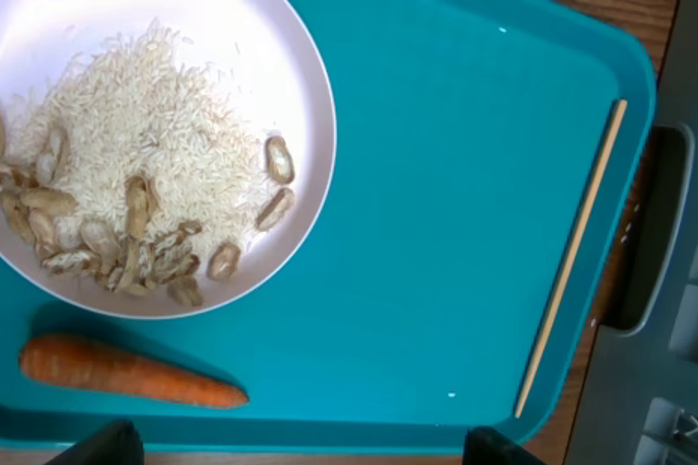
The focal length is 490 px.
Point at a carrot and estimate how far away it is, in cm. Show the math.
Location: (69, 361)
Endpoints: (20, 354), (228, 384)
Size in pixels = √((228 − 20)² + (384 − 354)²) = 210 px
Real size ≈ 11.3 cm
Distance from the camera = focal length × real size / size in pixels = 490 × 11.3 / 210 = 26.4 cm
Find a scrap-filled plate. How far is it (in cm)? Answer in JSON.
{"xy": [167, 83], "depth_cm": 24.4}
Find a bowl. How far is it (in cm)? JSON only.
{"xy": [12, 38], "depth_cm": 22.1}
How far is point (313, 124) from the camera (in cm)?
26.4
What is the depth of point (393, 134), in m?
0.29
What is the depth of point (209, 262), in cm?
27.4
